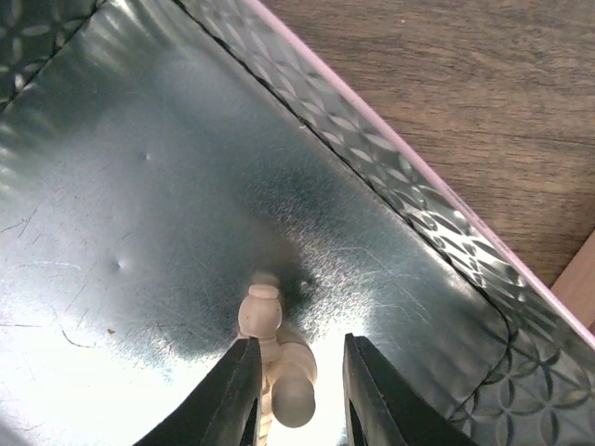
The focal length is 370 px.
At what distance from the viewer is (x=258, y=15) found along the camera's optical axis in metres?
0.070

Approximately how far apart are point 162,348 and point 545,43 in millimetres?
163

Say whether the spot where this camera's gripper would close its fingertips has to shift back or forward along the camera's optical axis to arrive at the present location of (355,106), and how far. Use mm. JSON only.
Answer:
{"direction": "back", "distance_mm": 25}

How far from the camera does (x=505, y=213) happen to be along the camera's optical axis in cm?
12.4

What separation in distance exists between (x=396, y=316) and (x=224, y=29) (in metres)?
0.099

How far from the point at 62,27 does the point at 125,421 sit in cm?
12.1

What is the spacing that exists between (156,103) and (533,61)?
125 millimetres

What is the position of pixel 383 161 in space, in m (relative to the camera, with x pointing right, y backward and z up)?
(0.019, -0.086, 0.015)

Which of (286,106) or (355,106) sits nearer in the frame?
(355,106)

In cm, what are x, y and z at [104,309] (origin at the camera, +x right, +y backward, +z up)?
(-6.2, -11.4, -2.6)

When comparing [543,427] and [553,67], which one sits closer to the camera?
[543,427]

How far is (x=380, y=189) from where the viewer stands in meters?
0.110

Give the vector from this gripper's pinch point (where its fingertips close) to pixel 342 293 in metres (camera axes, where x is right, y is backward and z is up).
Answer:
(0.013, -0.023, 0.013)

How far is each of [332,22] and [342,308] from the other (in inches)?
3.67

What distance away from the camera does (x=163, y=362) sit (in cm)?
11.6

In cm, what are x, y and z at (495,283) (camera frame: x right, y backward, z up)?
(5.3, -9.9, -1.6)

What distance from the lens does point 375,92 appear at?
4.71 inches

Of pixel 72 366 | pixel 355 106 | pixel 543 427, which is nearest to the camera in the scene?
pixel 355 106

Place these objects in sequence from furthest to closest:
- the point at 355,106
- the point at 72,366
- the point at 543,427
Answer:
the point at 72,366, the point at 543,427, the point at 355,106

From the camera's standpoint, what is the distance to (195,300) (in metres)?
0.116

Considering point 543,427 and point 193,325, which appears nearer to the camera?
point 543,427

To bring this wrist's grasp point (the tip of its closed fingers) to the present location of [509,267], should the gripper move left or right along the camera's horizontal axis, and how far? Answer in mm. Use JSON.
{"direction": "right", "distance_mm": 44}

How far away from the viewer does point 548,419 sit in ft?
0.306

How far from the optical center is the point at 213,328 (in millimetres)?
116

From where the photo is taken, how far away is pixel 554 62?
123 millimetres

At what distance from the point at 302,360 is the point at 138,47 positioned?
0.355 feet

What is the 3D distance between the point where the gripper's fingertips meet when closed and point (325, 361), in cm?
2.6
